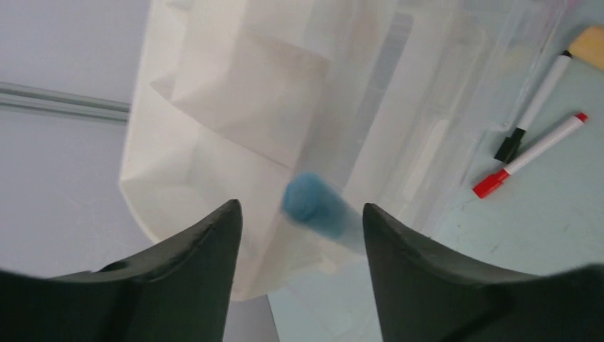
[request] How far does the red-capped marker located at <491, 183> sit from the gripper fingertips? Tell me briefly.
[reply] Something like 23.0 cm.
